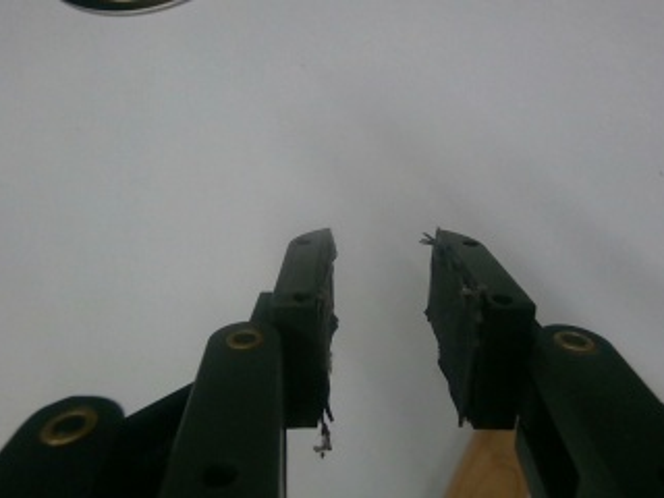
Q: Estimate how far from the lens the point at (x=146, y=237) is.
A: 0.207 m
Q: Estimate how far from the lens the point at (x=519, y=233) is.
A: 0.189 m
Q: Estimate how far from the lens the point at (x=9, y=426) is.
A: 0.183 m
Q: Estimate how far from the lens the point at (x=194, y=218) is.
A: 0.208 m
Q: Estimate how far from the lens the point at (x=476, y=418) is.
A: 0.079 m
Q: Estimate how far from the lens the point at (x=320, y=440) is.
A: 0.169 m
